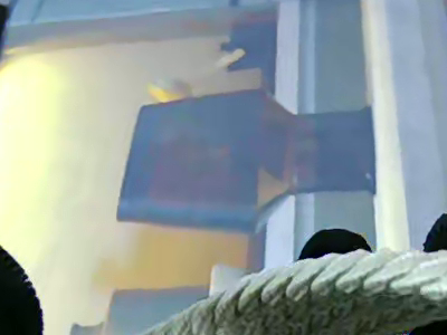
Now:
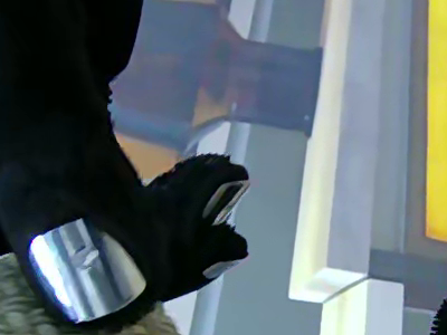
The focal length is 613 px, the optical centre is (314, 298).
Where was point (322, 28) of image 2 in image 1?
[367, 87]
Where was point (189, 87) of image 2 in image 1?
[248, 171]
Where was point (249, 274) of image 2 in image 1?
out of view
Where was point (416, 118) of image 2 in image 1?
out of view
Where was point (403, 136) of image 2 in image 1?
out of view
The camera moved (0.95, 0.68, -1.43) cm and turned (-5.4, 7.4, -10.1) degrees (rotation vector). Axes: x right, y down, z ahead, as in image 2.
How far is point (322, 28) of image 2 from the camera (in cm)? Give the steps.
Match in image 1: (367, 87)
Lens distortion: small
Corrected for the turn = (367, 87) rotated by (5.4, -7.4, 10.1) degrees = (331, 28)
Shift in x = 331 - 322 = 9 px, too small to triangulate
Depth: about 65.0 cm
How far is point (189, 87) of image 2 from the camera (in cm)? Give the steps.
Match in image 1: (248, 171)
Lens distortion: small
Corrected for the turn = (248, 171) rotated by (5.4, -7.4, 10.1) degrees = (194, 89)
Shift in x = 194 - 189 = 5 px, too small to triangulate
Depth: about 59.3 cm
